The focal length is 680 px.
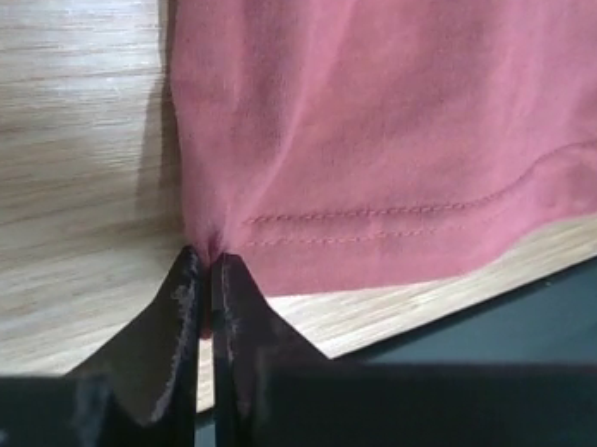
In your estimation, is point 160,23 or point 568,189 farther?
point 568,189

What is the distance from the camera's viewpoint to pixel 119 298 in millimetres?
150

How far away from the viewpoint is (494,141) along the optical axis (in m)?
0.183

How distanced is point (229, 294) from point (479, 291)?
0.156 m

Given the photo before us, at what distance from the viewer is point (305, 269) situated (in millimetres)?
166

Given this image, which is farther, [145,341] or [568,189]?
[568,189]

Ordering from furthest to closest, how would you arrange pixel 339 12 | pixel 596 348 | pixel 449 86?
pixel 596 348 → pixel 449 86 → pixel 339 12

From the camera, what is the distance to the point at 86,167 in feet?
0.420

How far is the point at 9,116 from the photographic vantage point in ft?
0.372

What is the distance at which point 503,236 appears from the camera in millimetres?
205

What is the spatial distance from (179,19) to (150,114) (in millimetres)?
20

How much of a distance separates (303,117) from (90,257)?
5.5 cm

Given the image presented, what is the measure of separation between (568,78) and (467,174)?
5.0 cm

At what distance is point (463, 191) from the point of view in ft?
0.603

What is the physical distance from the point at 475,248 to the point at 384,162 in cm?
4.8

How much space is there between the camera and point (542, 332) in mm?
298

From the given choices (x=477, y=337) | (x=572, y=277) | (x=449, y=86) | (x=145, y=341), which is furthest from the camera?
(x=572, y=277)

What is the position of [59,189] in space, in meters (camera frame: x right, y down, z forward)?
(-0.046, -0.006, 0.127)

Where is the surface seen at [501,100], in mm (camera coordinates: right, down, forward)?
(52, -32, 178)

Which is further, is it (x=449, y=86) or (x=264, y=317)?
(x=449, y=86)

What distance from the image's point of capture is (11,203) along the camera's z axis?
122 millimetres

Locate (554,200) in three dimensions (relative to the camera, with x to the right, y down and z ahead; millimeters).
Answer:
(79, -8, 219)

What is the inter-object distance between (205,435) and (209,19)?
0.382ft
